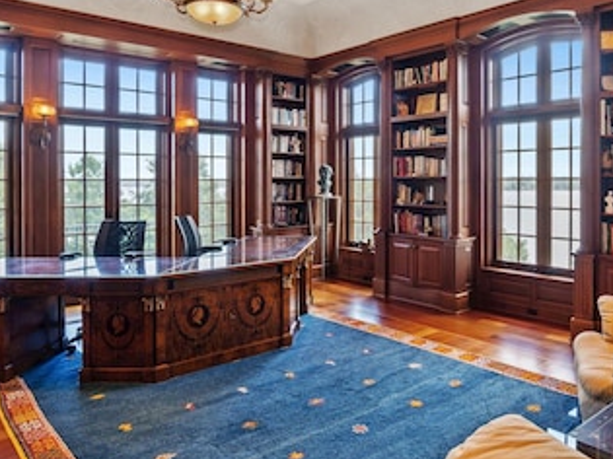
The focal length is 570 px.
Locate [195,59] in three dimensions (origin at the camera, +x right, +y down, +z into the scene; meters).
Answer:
(-1.33, -2.12, 7.11)

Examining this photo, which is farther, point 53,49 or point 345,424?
point 53,49

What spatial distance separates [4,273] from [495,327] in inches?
163

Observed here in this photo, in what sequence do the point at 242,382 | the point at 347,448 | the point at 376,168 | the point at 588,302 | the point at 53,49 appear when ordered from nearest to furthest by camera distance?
the point at 347,448, the point at 242,382, the point at 588,302, the point at 53,49, the point at 376,168

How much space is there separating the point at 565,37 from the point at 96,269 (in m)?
4.84

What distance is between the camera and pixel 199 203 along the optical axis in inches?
294

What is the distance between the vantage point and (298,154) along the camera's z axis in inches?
324

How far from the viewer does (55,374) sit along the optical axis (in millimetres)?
4533

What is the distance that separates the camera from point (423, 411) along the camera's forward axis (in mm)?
3548

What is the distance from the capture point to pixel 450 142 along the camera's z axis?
19.9 ft

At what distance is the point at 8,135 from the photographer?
20.7ft

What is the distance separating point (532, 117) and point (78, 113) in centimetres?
497

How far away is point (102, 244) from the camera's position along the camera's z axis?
5.46 meters

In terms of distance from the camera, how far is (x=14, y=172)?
20.7 ft

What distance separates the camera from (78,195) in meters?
6.67

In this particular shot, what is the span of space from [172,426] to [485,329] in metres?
3.13

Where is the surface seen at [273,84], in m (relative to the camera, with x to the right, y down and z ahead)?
(-0.43, -2.05, 7.97)

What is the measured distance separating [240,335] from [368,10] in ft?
14.1

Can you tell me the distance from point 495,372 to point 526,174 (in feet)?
8.43

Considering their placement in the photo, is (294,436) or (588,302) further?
(588,302)

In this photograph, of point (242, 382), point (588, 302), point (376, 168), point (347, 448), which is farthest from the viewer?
point (376, 168)

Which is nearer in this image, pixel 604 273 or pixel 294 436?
pixel 294 436

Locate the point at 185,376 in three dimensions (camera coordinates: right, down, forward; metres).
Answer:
(-0.83, 1.04, 4.33)
